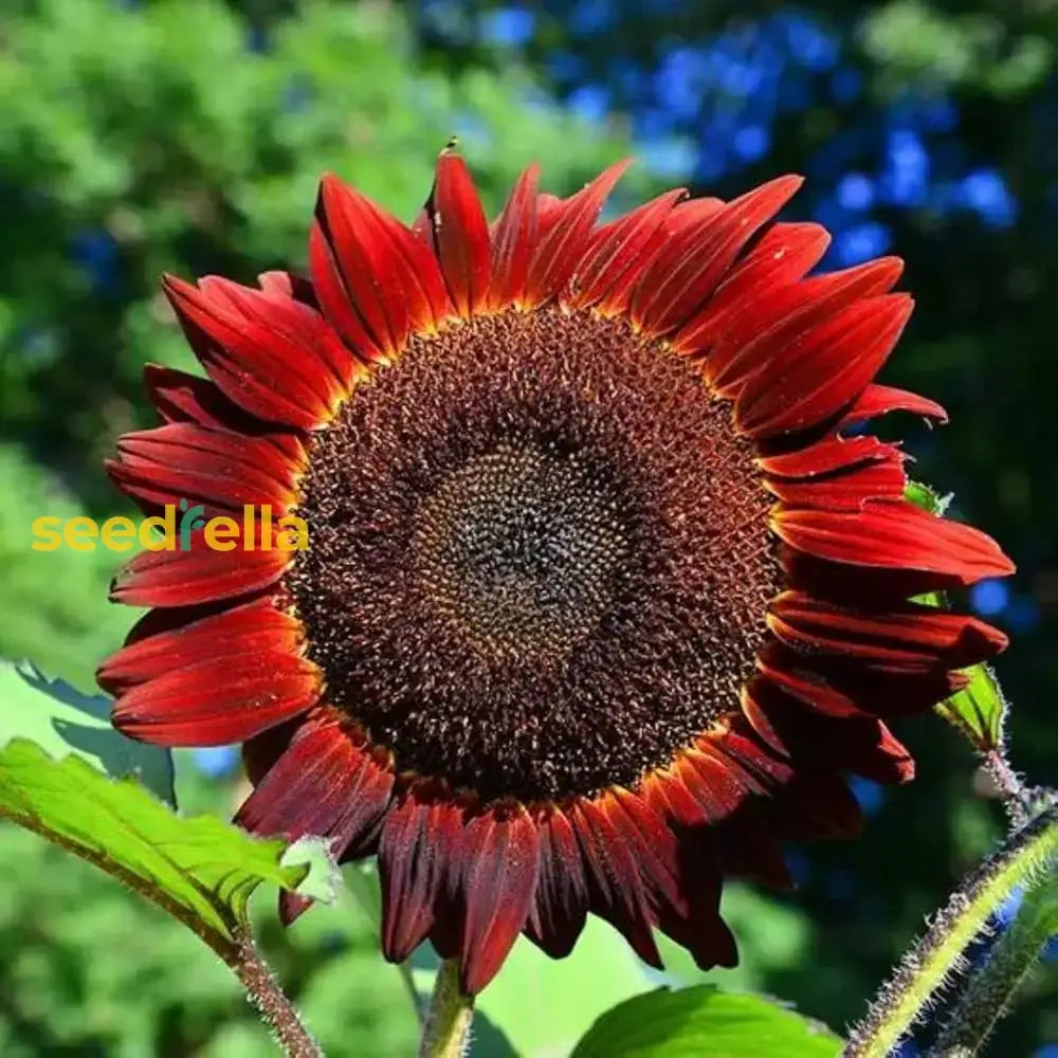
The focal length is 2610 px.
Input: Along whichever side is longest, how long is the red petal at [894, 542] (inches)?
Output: 1.5 inches
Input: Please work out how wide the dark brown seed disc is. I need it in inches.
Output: 3.2 inches
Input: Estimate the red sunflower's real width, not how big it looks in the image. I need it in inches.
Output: 6.0 inches
